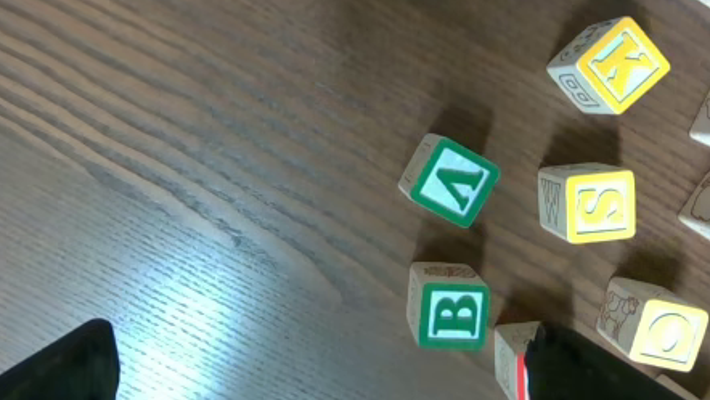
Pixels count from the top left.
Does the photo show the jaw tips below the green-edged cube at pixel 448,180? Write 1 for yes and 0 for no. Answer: 1
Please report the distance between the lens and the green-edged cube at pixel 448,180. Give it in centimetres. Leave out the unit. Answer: 22.3
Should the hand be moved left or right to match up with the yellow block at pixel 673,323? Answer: right
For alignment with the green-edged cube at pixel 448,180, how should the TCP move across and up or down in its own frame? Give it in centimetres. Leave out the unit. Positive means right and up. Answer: (5.6, -3.1)
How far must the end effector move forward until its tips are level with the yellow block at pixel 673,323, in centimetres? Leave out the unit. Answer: 10.6
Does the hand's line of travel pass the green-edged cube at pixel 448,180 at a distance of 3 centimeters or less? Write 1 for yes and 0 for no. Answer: 0
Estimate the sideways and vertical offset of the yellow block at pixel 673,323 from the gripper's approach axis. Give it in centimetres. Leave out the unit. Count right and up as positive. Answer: (15.9, -9.3)
